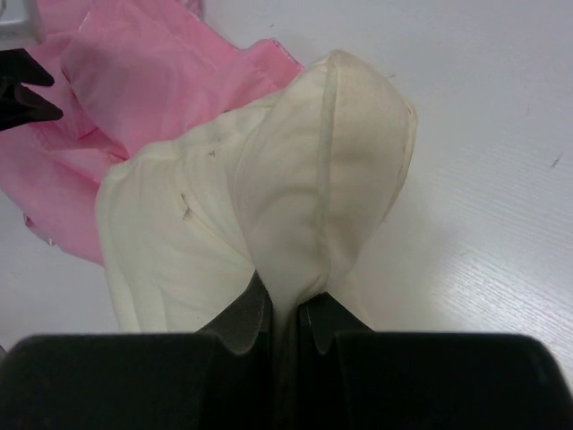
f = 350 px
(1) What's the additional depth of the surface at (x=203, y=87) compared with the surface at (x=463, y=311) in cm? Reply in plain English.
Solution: Just about 7.0 centimetres.
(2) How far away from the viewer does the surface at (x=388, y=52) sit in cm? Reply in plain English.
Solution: About 31.9 centimetres from the camera.
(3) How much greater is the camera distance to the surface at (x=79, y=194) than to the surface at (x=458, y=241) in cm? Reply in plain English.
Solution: Estimated 7.6 centimetres.
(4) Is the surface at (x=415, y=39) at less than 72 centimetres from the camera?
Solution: yep
